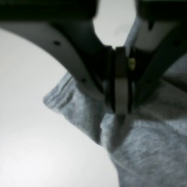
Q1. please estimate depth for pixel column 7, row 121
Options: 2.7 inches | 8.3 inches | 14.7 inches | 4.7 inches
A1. 8.3 inches

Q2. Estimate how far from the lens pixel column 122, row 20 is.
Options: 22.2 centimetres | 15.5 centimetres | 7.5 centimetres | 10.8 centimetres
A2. 22.2 centimetres

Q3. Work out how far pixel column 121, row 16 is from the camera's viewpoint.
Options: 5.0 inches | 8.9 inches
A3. 8.9 inches

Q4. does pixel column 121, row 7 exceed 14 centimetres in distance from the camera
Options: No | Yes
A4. Yes

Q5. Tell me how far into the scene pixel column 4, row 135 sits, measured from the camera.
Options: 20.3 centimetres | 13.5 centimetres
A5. 20.3 centimetres

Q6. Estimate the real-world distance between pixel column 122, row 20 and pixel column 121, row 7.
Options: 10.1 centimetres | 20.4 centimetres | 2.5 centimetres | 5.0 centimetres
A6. 2.5 centimetres

